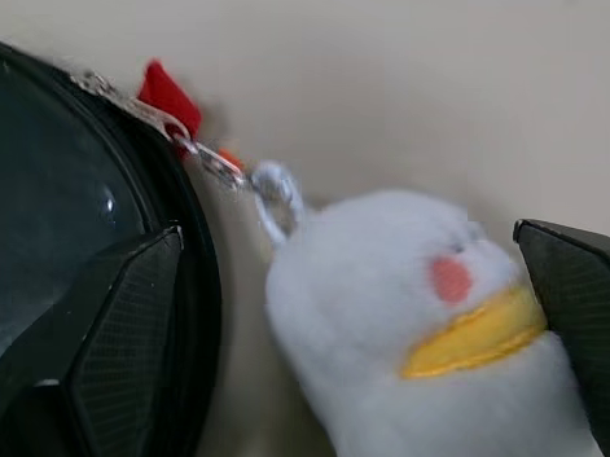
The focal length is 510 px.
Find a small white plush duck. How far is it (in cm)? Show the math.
Position in the image: (431, 343)
Edge pixels: (320, 418), (538, 307)
Apparent size = √((538 - 320)² + (418 - 307)²) = 245 px
Physical size ≈ 4.3 cm
Distance = focal length × physical size / apparent size = 510 × 4.3 / 245 = 9.0 cm
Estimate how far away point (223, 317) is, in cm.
11.7
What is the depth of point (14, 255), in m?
0.111
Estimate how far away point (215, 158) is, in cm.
12.6
